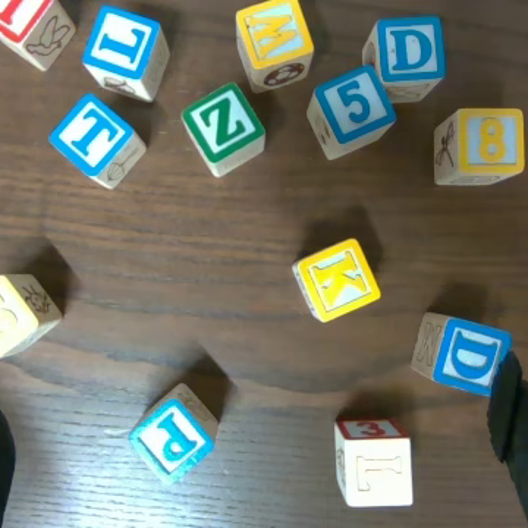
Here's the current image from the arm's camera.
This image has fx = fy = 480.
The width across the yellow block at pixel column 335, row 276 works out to three centimetres.
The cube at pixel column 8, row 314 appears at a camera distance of twenty-two centimetres.
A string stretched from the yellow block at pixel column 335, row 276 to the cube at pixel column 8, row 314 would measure fifteen centimetres.
